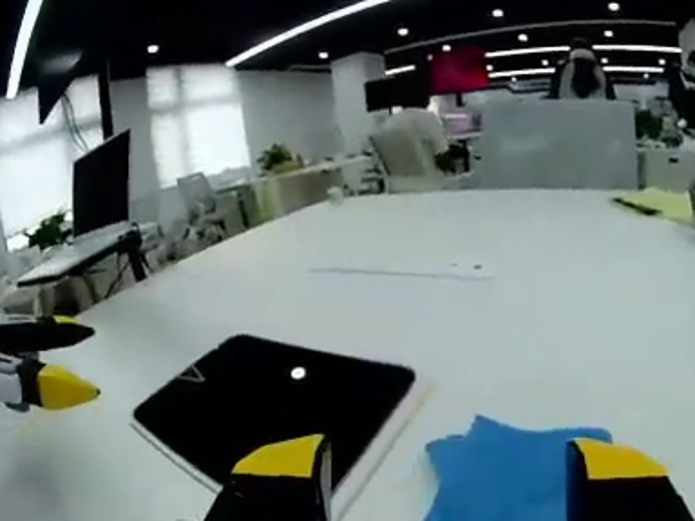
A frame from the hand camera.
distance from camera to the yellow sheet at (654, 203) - 57.3 cm
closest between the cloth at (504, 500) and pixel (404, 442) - the cloth at (504, 500)
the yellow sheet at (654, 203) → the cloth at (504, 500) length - 72.2 cm
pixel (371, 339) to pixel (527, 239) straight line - 32.2 cm
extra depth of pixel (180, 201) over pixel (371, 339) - 394.3 cm
